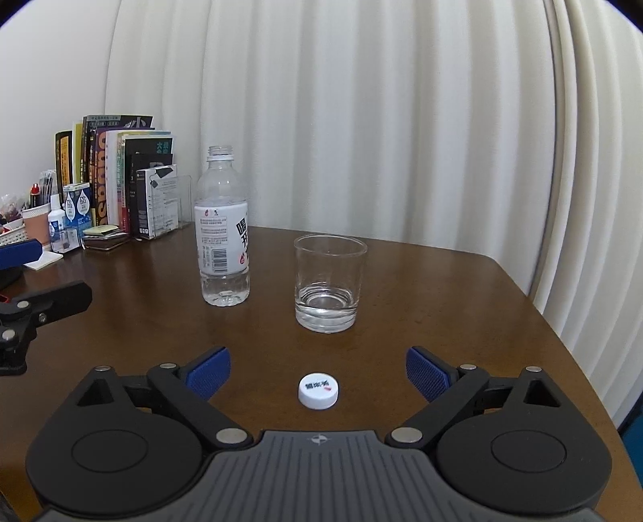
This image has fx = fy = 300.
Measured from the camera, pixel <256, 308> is 34.0 centimetres away.
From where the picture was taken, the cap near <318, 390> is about 20.7 centimetres away.
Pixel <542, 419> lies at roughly 5.3 centimetres from the camera.
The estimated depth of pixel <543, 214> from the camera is 53.0 centimetres.
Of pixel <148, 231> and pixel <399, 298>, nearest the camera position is pixel <399, 298>.
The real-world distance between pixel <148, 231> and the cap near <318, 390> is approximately 53.3 centimetres.
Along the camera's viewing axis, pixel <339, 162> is 64.5 centimetres out.
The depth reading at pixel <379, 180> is 63.7 centimetres.
